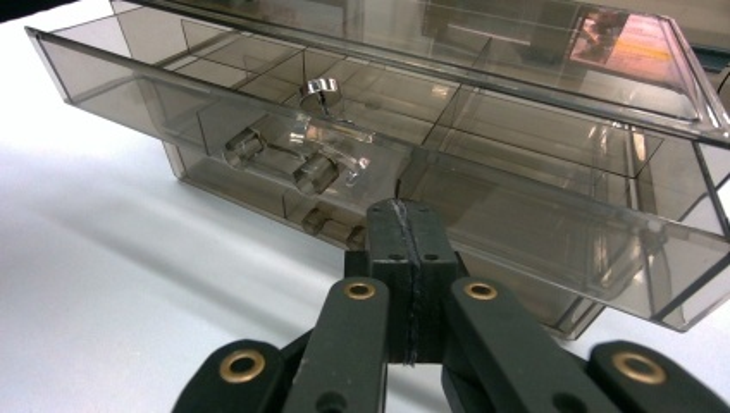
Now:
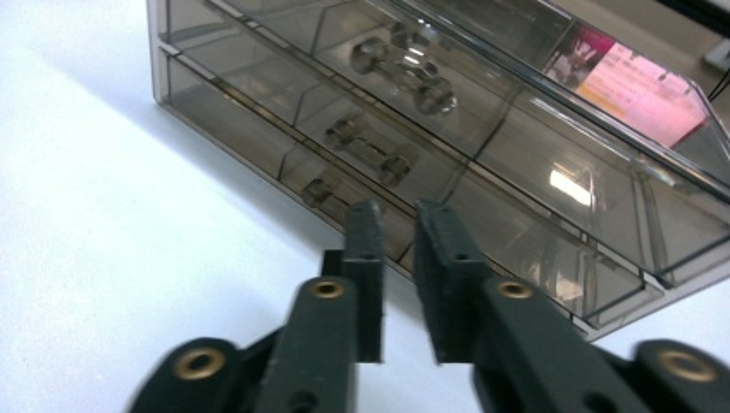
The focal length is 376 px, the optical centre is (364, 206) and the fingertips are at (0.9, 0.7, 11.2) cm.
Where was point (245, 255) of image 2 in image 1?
[265, 290]
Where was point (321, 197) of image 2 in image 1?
[318, 224]
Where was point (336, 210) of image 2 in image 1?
[338, 231]
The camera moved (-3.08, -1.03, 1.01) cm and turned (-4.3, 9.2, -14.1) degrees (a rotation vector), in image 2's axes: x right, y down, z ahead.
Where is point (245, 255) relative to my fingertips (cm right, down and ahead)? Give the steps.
In image 1: (265, 290)
Lens distortion: small
With the camera's turn undone = (265, 290) rotated by (4.3, -9.2, 14.1) degrees = (184, 230)
Parallax in x = 184 - 245 = -61 px
Pixels from centre = 184 - 364 = -180 px
Depth = (focal length * move right - pixels from centre * move ahead) / parallax = (376 * (-3.08) - (-180) * 1.01) / (-61) = (-1158.08 - (-181.8)) / (-61) = -976.28 / (-61) = 16.0 cm
Right of the camera = (x - centre x) * depth / focal length = (245 - 364) * 16.0 / 376 = -5.1 cm
Down from the camera = (y - centre y) * depth / focal length = (255 - 206) * 16.0 / 376 = 2.1 cm
From the fingertips = (right, down, depth) - fingertips = (-5.1, 2.1, 16.0) - (0.9, 0.7, 11.2) = (-6.0, 1.4, 4.8) cm
Between the fingers? no
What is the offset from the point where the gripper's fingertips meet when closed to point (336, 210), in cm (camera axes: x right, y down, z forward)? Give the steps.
In image 1: (338, 231)
Lens distortion: small
With the camera's turn undone = (338, 231) rotated by (4.3, -9.2, 14.1) degrees = (275, 188)
Parallax in x = 275 - 336 = -61 px
Pixels from centre = 275 - 364 = -89 px
Depth = (focal length * move right - pixels from centre * move ahead) / parallax = (376 * (-3.08) - (-89) * 1.01) / (-61) = (-1158.08 - (-89.89)) / (-61) = -1068.19 / (-61) = 17.5 cm
Right of the camera = (x - centre x) * depth / focal length = (336 - 364) * 17.5 / 376 = -1.3 cm
Down from the camera = (y - centre y) * depth / focal length = (210 - 206) * 17.5 / 376 = 0.2 cm
From the fingertips = (right, down, depth) - fingertips = (-1.3, 0.2, 17.5) - (0.9, 0.7, 11.2) = (-2.2, -0.5, 6.3) cm
Between the fingers? no
